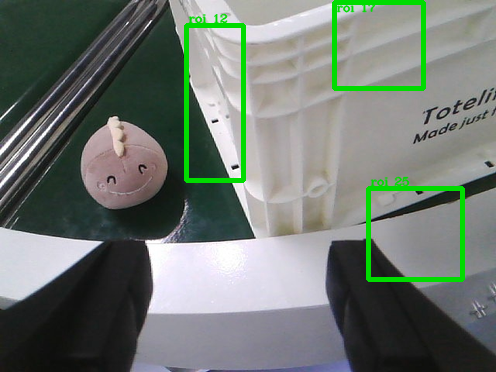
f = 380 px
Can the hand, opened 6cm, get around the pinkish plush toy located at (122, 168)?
No.
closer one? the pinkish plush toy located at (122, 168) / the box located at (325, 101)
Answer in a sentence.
In the comparison between the pinkish plush toy located at (122, 168) and the box located at (325, 101), the closer to the camera is the box.
